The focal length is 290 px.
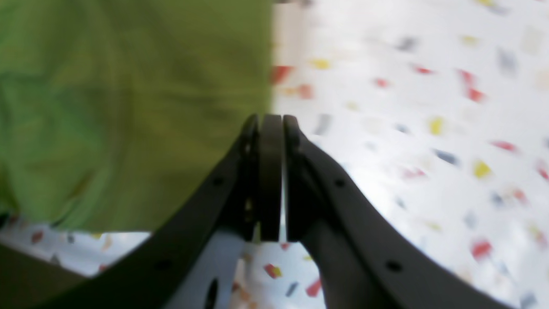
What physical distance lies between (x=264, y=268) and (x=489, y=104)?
177mm

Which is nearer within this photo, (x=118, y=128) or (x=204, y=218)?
(x=204, y=218)

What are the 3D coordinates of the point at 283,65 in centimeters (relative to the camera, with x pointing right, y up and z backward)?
(0.6, 5.4, -17.7)

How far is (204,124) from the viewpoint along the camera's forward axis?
7.13 inches

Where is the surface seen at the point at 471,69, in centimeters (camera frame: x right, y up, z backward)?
(10.9, 4.7, -16.0)

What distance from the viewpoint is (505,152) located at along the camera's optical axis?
0.543ft

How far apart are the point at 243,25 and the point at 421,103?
11.5 centimetres

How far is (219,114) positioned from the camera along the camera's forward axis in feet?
0.586

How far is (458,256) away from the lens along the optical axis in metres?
0.183

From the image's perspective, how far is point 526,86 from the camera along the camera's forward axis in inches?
6.17

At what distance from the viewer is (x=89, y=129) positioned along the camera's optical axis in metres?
0.187

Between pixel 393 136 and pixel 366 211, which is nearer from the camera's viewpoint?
pixel 366 211

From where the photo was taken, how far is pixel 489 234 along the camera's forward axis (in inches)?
6.95

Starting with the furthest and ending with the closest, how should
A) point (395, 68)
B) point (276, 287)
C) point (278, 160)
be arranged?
point (276, 287), point (395, 68), point (278, 160)

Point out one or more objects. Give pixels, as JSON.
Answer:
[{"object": "t-shirt", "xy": [113, 93]}]

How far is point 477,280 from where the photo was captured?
0.602ft

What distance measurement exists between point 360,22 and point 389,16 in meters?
0.016

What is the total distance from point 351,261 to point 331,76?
0.132m
